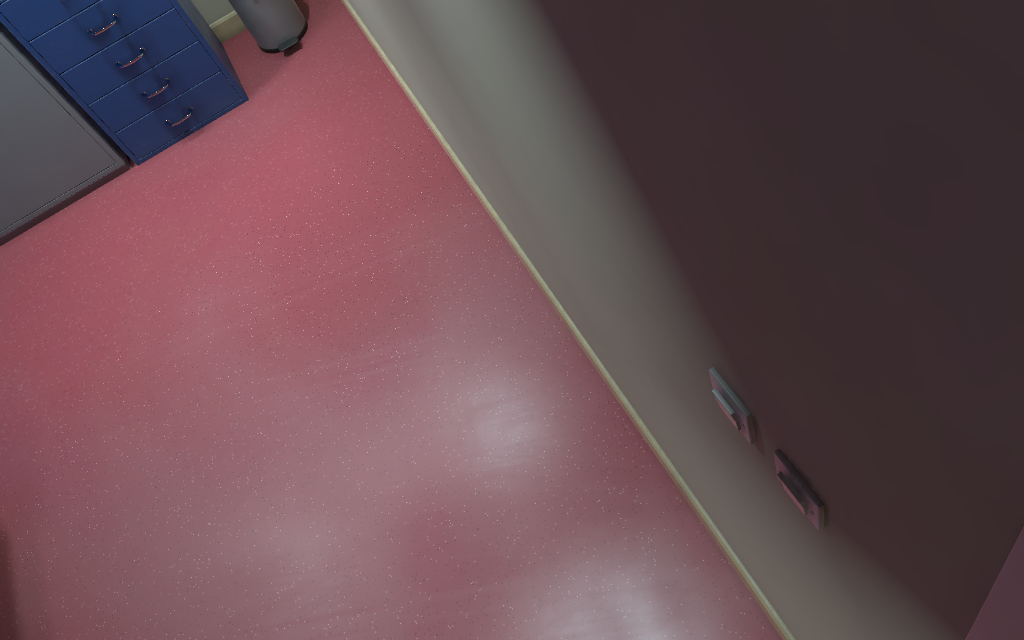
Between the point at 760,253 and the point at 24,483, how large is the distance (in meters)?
3.031

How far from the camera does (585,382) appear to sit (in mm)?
2593

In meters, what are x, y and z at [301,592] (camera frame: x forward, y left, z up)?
(2.503, 0.597, -0.773)

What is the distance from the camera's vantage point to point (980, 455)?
0.569m

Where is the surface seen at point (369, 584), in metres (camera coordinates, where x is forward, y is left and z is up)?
(2.454, 0.397, -0.736)

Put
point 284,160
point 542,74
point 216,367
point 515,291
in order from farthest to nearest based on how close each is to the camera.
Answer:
point 284,160 > point 216,367 > point 515,291 > point 542,74

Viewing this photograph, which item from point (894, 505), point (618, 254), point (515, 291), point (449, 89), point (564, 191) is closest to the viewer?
point (894, 505)

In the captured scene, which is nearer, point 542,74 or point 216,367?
point 542,74

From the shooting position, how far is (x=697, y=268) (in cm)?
95.6

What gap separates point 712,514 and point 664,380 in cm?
62.2

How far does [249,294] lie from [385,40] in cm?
103.6

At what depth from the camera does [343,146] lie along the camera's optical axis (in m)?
3.482

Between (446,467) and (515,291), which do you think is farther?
(515,291)

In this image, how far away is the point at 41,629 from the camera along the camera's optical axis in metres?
2.694

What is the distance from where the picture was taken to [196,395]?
3.015 meters

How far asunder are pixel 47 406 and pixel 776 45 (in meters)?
3.289

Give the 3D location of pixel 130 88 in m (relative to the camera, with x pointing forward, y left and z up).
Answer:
(3.566, 1.543, 0.936)

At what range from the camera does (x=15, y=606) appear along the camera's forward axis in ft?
9.084

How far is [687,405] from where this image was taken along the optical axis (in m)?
1.531

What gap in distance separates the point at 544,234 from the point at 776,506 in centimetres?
93.5

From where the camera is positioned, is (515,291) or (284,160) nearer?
(515,291)

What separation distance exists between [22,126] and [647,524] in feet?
9.442

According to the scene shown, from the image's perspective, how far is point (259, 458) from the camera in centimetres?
279.5
